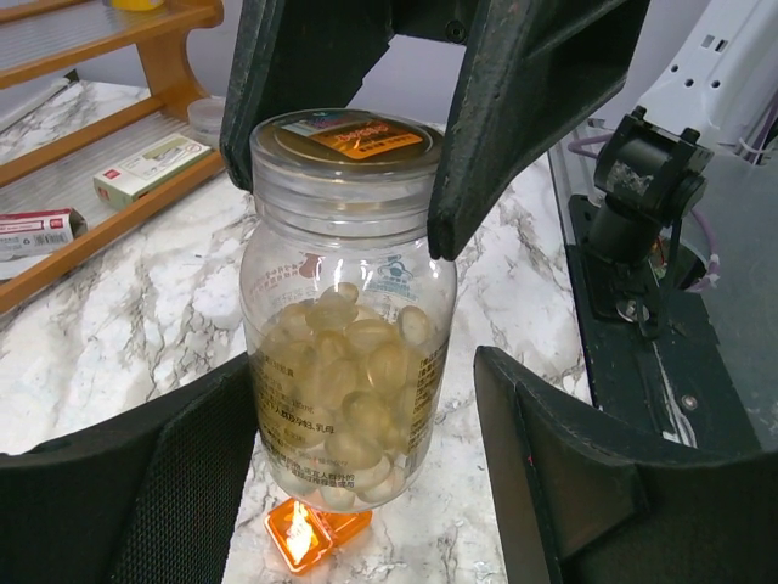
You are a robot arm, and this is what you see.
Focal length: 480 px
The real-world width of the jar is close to 4.5 cm.
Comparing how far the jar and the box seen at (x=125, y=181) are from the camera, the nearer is the jar.
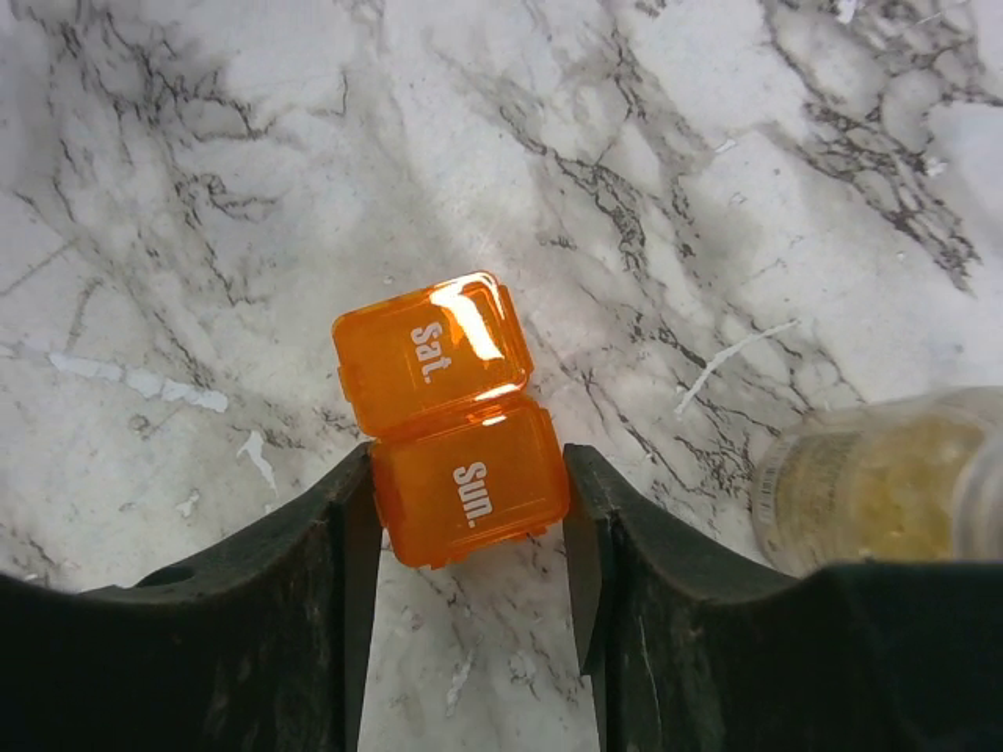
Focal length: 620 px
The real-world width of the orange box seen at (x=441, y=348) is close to 2.7 cm.
